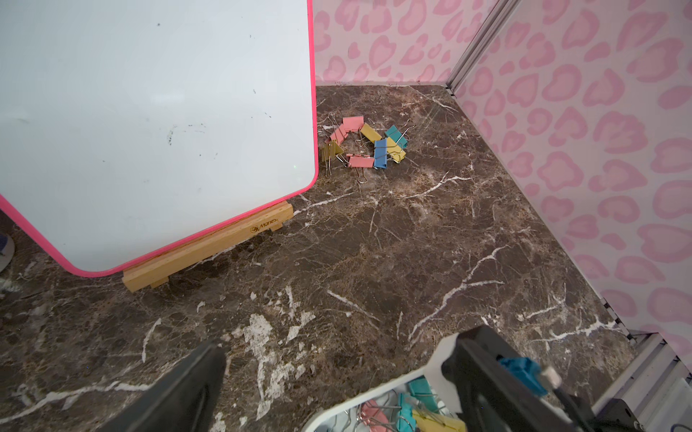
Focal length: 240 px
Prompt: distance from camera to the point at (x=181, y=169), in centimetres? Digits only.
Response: 23.7

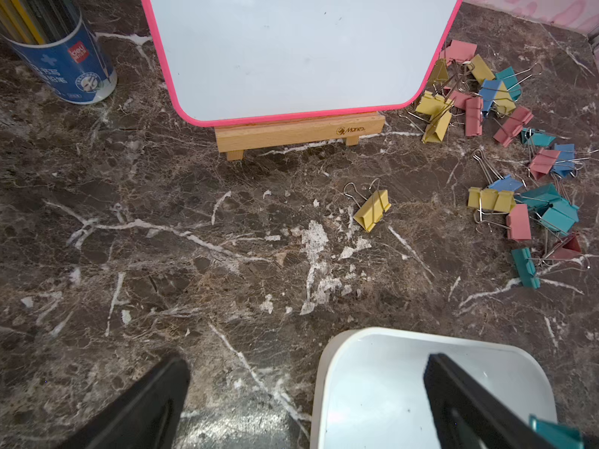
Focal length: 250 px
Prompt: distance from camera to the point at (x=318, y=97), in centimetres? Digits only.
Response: 26.4

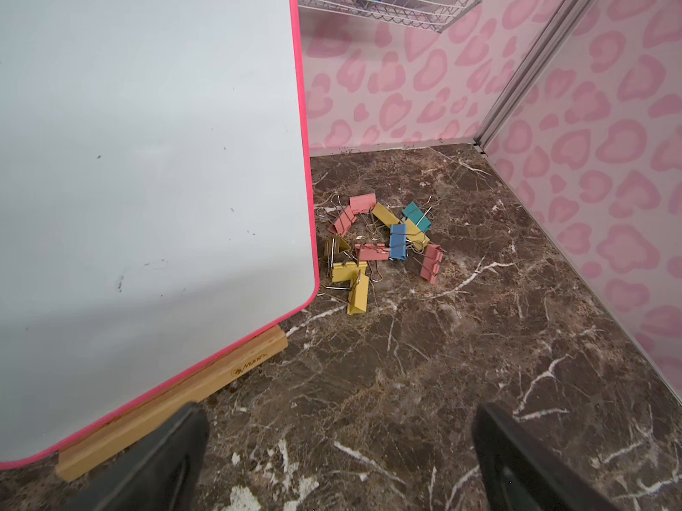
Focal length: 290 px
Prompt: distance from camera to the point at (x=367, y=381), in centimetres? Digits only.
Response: 34.9

